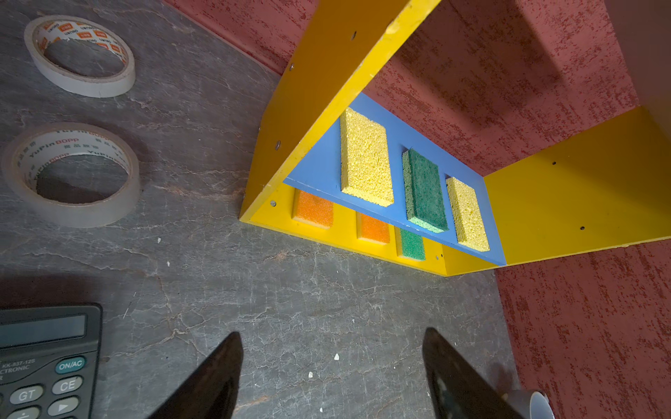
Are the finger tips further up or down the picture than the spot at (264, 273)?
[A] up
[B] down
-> [B]
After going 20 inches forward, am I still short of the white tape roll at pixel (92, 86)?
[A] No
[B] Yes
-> [A]
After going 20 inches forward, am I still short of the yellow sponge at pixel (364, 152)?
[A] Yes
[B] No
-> [B]
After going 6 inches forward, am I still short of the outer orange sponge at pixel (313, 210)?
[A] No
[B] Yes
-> [B]
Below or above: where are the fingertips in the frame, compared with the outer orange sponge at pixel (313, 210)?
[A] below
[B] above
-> [A]
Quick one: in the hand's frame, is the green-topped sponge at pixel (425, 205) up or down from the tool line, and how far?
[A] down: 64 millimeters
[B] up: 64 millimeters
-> [A]
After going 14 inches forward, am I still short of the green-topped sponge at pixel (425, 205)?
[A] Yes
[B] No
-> [B]
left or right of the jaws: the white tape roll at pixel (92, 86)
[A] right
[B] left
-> [B]
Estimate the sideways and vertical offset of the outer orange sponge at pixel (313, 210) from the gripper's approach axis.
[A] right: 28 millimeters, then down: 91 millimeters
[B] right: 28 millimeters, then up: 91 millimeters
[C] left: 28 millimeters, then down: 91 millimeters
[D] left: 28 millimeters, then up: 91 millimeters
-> [C]
